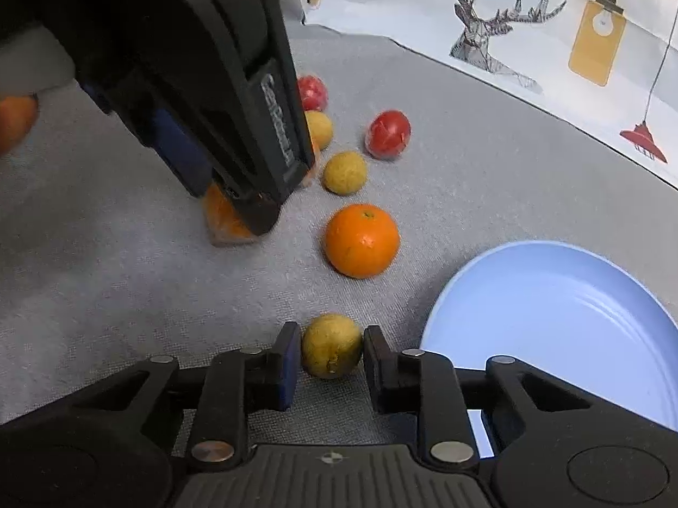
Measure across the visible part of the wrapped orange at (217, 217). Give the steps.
True size ≈ 3.1 cm
Edge pixels: (202, 197), (238, 245)
Size in the image = √((238 - 202)² + (245 - 197)²) = 60 px
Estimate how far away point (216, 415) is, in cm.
6.9
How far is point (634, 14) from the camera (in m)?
0.358
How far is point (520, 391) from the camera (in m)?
0.075
